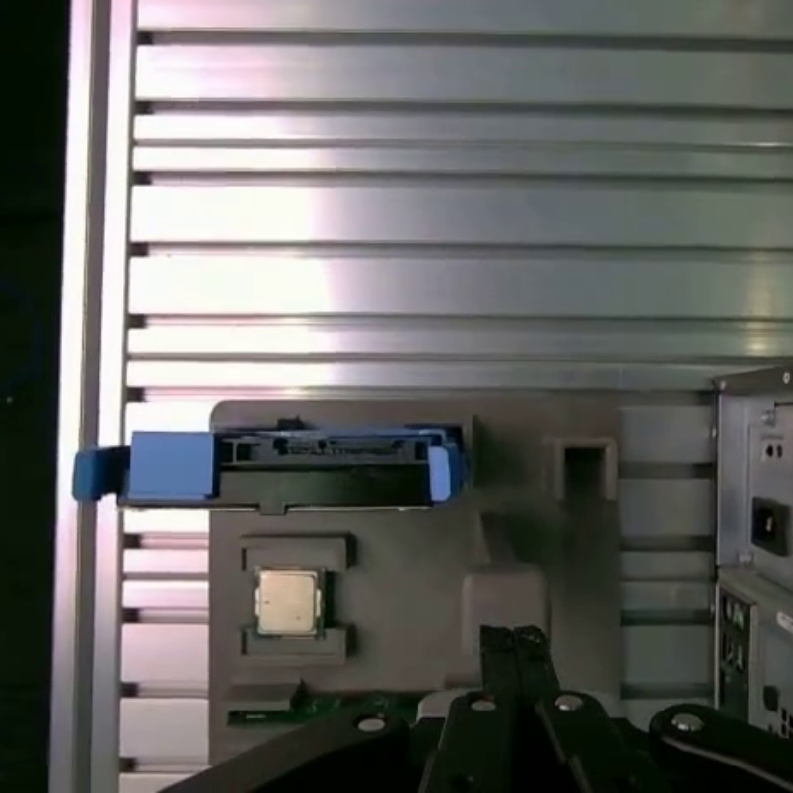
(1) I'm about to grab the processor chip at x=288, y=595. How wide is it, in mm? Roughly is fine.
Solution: About 33 millimetres.
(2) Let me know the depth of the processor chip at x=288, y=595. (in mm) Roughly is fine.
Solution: About 343 millimetres.
